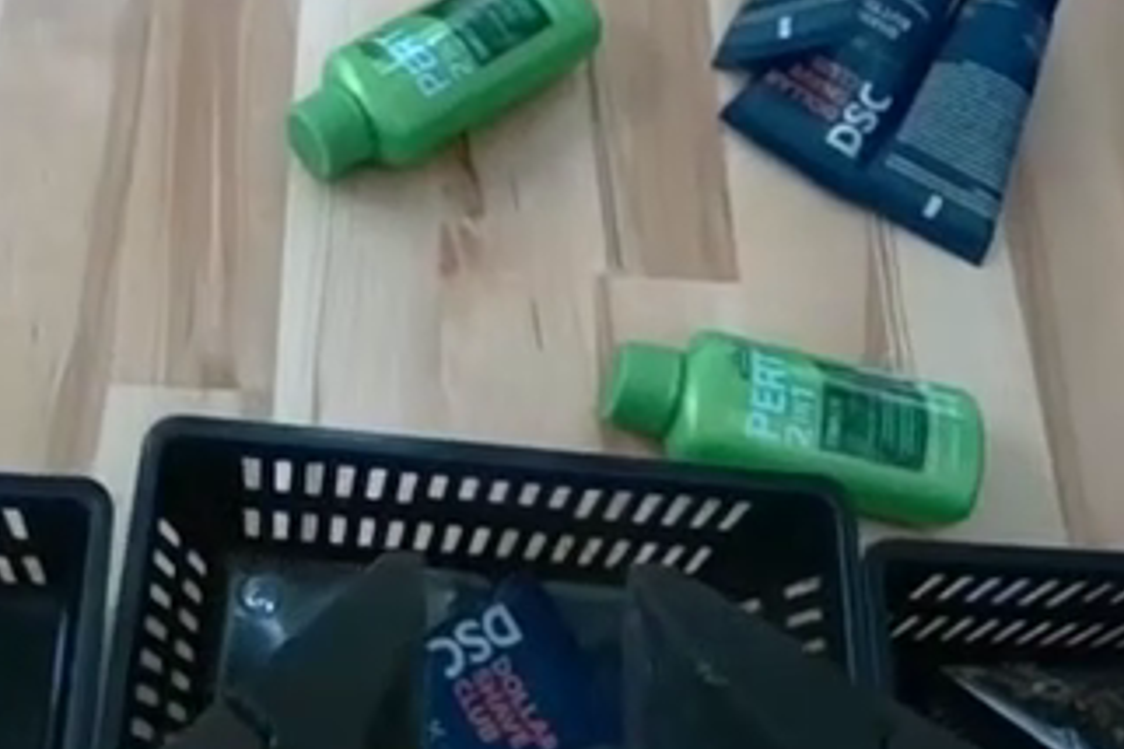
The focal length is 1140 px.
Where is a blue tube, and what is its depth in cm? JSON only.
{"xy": [803, 5], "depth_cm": 34.5}
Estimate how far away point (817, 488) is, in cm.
25.3
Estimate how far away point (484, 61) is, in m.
0.322
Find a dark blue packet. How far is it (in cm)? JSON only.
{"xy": [523, 715], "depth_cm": 26.6}
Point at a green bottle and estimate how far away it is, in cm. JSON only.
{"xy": [460, 57], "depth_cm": 32.0}
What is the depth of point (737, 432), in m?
0.289
